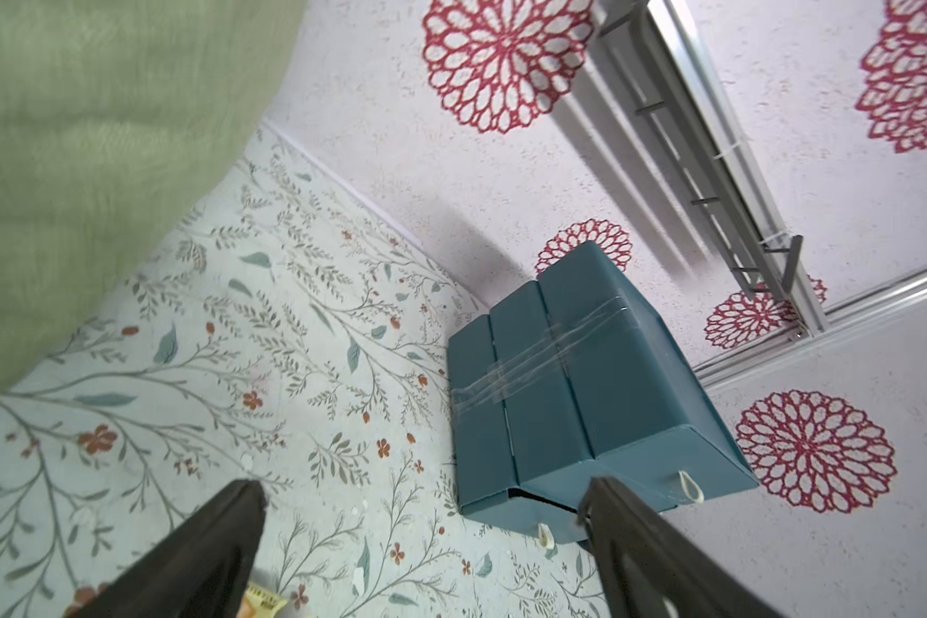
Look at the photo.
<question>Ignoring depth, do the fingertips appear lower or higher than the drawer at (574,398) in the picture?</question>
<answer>lower</answer>
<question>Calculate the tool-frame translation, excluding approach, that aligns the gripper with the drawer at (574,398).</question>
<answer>right 5.0 inches, then down 5.4 inches</answer>
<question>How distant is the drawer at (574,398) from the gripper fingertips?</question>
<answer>about 10.4 inches</answer>
